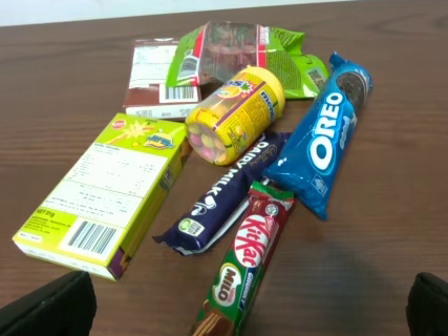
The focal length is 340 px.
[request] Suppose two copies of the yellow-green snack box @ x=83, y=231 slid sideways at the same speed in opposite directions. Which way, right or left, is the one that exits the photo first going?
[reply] Left.
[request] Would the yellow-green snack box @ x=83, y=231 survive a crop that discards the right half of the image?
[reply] Yes.
